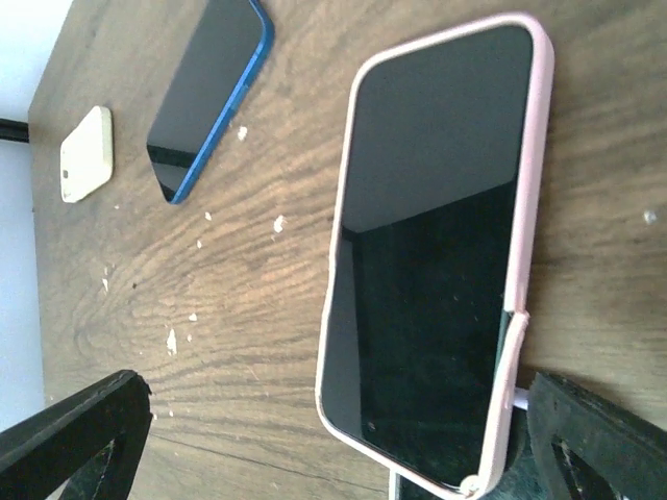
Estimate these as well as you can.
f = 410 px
Prompt: how far to strafe and how far to raise or lower to aim at the pink case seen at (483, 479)
A: left by 4.3 cm, then down by 3.9 cm
B: left by 4.3 cm, then up by 3.9 cm
C: right by 4.3 cm, then up by 3.9 cm
D: right by 4.3 cm, then down by 3.9 cm
Response: D

Prompt: Quick one: fingertip distance to the phone seen at (424, 317)?
A: 17.8 cm
B: 9.9 cm
C: 3.0 cm
D: 5.5 cm
Response: D

Prompt: I need the approach-axis distance from the fingertips to the pink case.
Response: 0.7 cm

